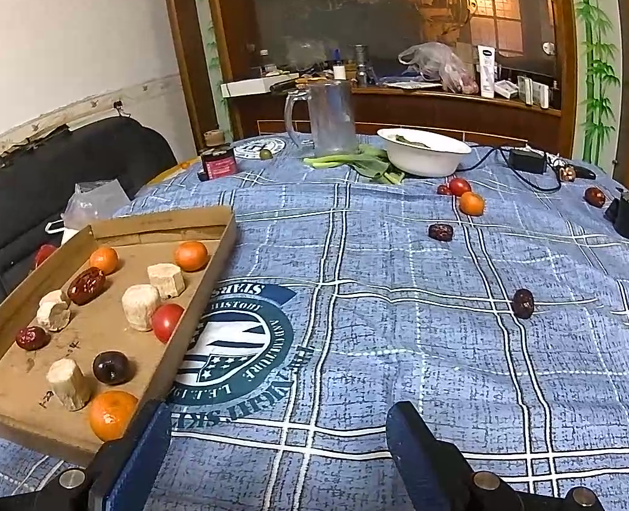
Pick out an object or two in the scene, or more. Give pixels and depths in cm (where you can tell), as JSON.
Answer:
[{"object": "dark plum", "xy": [111, 366], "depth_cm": 21.9}, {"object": "white bowl", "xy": [423, 151], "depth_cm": 50.6}, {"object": "cherry tomato", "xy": [167, 321], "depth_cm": 25.3}, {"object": "date", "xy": [523, 303], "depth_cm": 26.2}, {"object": "glass pitcher", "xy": [331, 115]}, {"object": "cardboard tray", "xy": [3, 415]}]

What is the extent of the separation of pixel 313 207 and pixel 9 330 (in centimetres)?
37.8

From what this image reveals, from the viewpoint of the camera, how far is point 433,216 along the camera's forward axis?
0.431 m

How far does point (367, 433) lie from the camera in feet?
0.623

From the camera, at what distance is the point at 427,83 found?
104.5 centimetres

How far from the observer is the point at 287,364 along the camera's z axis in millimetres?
241

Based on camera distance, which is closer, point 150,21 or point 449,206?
point 449,206

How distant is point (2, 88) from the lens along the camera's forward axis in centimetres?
90.1

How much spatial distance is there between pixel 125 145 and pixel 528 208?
4.466 feet

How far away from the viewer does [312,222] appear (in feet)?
1.414

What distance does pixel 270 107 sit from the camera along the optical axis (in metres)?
1.313

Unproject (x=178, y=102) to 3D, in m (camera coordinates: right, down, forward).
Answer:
(-0.679, -0.823, 1.706)

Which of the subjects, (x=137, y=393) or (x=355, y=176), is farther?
(x=355, y=176)

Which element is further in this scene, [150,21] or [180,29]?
[150,21]

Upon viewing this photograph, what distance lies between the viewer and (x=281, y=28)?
4.331 ft

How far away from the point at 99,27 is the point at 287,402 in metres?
1.786

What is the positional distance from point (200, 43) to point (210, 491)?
175.7 cm

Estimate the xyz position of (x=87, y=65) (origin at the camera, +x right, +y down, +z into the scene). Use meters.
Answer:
(-0.944, -0.877, 1.221)
